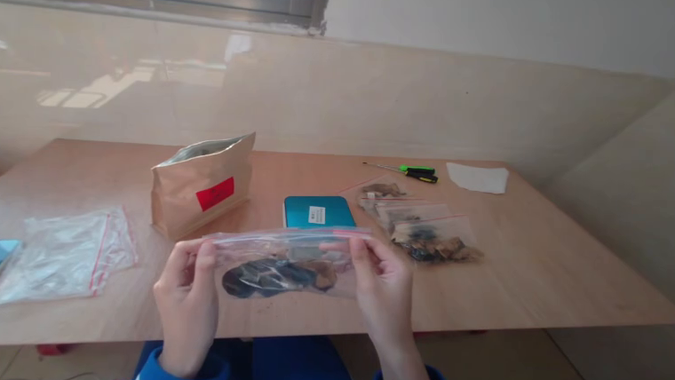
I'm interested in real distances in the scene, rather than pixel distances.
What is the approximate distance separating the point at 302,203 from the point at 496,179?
54.9 cm

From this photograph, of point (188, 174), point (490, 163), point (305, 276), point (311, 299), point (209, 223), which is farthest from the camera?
point (490, 163)

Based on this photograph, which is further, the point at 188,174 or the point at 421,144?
the point at 421,144

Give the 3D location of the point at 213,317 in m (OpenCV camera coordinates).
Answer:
(-0.109, 0.145, 0.258)

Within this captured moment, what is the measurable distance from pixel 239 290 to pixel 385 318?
14.3cm

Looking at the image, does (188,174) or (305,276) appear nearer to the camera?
(305,276)

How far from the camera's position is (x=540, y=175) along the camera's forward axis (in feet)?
3.198

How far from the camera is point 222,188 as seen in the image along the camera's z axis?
444mm

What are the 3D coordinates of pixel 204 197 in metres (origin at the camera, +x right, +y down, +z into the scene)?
(-0.208, 0.016, 0.428)

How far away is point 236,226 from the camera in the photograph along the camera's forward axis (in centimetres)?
53.8

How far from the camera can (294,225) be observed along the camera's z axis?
20.87 inches

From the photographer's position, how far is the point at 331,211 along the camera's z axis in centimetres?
57.0

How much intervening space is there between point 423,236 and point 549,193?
2.318 ft

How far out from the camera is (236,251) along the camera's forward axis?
295mm

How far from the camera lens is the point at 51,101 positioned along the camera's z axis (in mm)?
1673

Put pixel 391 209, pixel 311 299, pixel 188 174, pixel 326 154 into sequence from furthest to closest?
pixel 326 154
pixel 391 209
pixel 311 299
pixel 188 174

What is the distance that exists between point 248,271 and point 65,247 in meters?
0.346

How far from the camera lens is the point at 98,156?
60.1 centimetres

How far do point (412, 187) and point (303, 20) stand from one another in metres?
0.529

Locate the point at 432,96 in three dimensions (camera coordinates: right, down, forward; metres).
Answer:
(0.219, -0.291, 0.654)

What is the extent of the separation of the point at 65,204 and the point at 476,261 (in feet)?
2.549

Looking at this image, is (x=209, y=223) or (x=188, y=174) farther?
(x=209, y=223)

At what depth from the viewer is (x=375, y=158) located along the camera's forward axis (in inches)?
31.32
